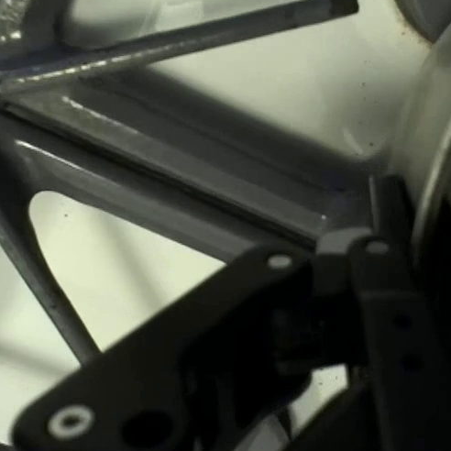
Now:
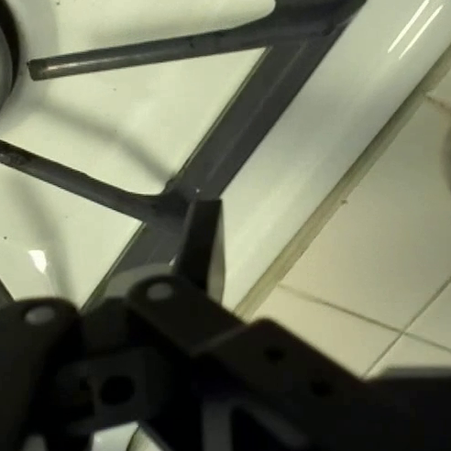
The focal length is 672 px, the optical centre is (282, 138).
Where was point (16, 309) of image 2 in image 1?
on the gripper
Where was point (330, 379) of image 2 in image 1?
on the gripper
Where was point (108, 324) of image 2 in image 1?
on the gripper
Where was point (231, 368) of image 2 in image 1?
on the gripper
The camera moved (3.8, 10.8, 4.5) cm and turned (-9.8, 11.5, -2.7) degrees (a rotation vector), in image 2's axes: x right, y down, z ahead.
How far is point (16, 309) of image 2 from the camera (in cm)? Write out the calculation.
In image 1: it moves with the camera, so can't triangulate
Depth by eye ≈ 10.7 cm
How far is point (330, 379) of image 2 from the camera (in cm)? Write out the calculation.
In image 1: it moves with the camera, so can't triangulate
Depth by eye ≈ 8.6 cm
